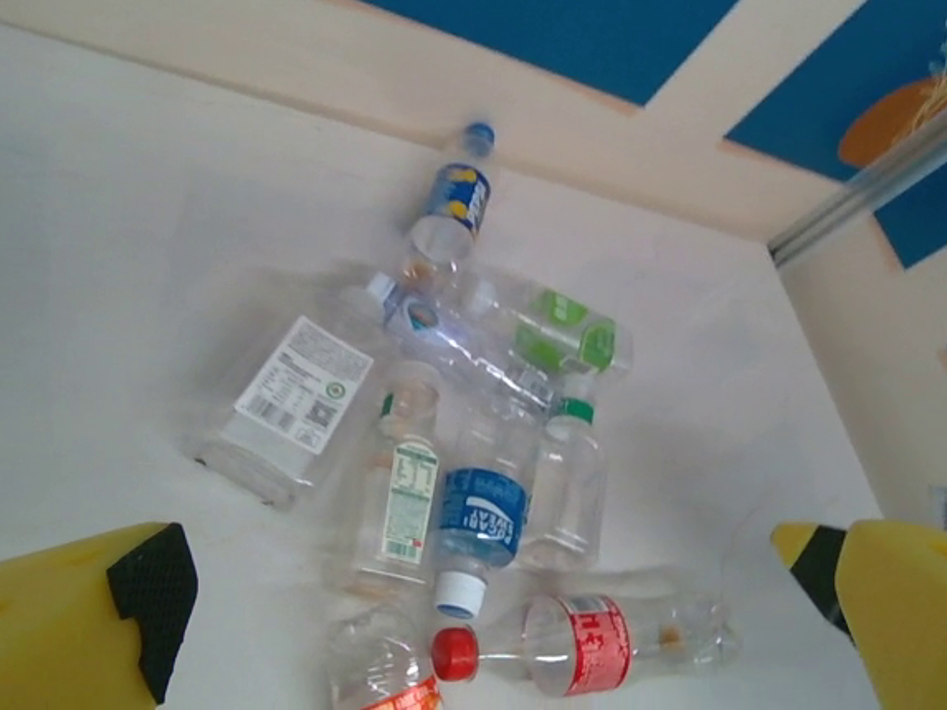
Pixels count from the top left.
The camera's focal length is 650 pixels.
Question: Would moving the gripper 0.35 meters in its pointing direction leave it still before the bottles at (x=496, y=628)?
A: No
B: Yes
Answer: A: No

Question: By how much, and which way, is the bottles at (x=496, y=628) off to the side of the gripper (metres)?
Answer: 0.008 meters left

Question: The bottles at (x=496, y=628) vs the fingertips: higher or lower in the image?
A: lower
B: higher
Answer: A: lower

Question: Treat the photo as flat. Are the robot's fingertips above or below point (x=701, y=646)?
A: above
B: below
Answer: A: above

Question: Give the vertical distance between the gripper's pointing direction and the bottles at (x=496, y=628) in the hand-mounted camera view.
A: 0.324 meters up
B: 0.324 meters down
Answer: B: 0.324 meters down

